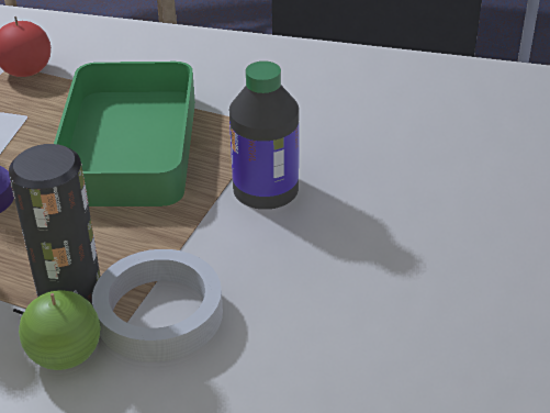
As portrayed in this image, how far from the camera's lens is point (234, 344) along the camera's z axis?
0.764 meters

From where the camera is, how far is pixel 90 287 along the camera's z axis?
0.783m

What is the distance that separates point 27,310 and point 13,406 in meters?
0.071

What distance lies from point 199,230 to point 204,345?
5.37 inches

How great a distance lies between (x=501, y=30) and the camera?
2.740 metres

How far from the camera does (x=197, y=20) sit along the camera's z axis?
280.7 centimetres

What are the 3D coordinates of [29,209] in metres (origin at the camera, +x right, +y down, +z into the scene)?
(-0.180, 0.002, 0.720)

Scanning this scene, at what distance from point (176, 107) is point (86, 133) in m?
0.097

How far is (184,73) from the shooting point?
101.2cm

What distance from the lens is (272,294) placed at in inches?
31.70

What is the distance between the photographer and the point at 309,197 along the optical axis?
35.48 inches

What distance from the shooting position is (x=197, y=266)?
79.5 centimetres

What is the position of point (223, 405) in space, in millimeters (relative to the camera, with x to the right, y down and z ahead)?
(-38, 145, 718)

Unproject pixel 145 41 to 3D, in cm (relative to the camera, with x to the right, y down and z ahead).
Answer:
(-14.7, -18.8, 112.0)

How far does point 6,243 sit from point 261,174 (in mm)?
231

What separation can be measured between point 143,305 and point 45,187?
0.472 ft

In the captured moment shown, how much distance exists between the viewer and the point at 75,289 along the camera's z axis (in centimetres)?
77.3

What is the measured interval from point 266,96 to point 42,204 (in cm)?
21.9
